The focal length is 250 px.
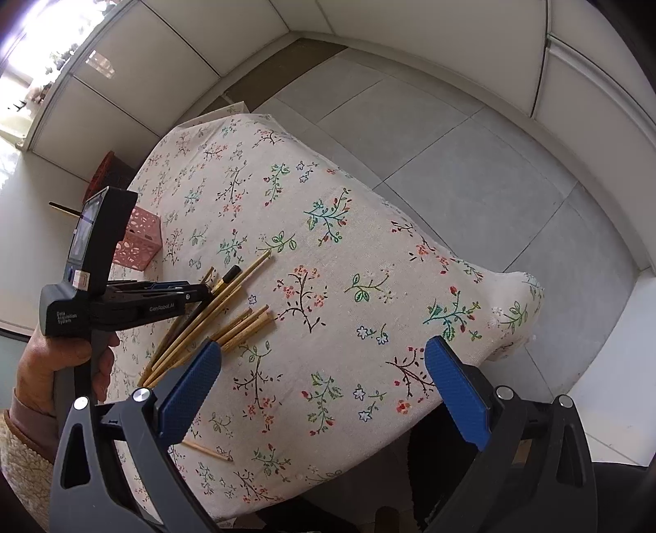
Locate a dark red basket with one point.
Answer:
(109,172)

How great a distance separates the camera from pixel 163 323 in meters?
0.281

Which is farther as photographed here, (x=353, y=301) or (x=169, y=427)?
(x=353, y=301)

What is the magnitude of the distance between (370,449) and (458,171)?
510 mm

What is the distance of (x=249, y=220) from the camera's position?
25.7 centimetres

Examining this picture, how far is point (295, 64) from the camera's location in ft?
2.570

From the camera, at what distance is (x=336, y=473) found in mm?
162

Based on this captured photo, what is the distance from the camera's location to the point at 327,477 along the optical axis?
0.535 ft

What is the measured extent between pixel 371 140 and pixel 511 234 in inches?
14.99

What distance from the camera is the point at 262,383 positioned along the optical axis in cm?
20.5

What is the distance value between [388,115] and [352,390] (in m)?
0.629

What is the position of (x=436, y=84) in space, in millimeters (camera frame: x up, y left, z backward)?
(522, -317, -513)

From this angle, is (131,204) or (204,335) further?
(204,335)

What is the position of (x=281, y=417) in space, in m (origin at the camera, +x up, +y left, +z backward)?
(-0.126, 0.037, -0.190)

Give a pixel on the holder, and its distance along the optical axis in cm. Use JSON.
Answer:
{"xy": [137, 242], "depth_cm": 29.0}

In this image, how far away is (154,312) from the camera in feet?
0.505

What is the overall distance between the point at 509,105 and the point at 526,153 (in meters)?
0.115

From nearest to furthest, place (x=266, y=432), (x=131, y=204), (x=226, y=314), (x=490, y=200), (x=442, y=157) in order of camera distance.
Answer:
1. (x=131, y=204)
2. (x=266, y=432)
3. (x=226, y=314)
4. (x=490, y=200)
5. (x=442, y=157)

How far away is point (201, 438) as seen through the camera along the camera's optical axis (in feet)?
0.710
